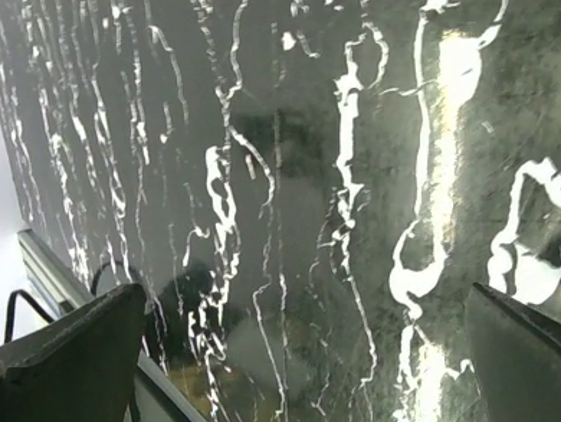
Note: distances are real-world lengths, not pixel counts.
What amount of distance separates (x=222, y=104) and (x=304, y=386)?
140 millimetres

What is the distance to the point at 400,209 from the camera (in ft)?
0.617

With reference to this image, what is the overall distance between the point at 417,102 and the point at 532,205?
0.047 m

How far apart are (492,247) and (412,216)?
3.1cm

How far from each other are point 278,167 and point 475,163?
100mm

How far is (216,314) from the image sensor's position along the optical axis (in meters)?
0.333

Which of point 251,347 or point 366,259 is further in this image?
point 251,347

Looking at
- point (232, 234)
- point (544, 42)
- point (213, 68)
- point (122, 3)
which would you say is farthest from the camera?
point (122, 3)

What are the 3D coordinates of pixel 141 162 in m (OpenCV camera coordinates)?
(-0.088, -0.031, 0.366)

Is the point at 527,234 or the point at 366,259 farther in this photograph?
the point at 366,259

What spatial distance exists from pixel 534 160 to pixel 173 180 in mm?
229

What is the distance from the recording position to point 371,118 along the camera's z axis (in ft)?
0.619

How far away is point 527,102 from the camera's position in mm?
142

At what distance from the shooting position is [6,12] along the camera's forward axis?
55.0 centimetres

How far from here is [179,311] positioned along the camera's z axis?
381 millimetres

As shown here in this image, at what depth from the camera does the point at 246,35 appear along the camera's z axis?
0.237m

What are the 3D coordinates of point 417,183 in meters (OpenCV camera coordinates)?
(0.044, -0.009, 0.179)

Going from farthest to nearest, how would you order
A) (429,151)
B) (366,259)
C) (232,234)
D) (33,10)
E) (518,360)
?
(33,10)
(232,234)
(366,259)
(429,151)
(518,360)

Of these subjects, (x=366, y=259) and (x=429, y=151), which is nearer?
(x=429, y=151)

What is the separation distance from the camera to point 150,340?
44.8cm

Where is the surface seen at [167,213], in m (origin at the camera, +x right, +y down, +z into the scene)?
(-0.070, 0.002, 0.354)

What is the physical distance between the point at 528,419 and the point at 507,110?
0.080 m

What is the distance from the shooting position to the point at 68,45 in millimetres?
428
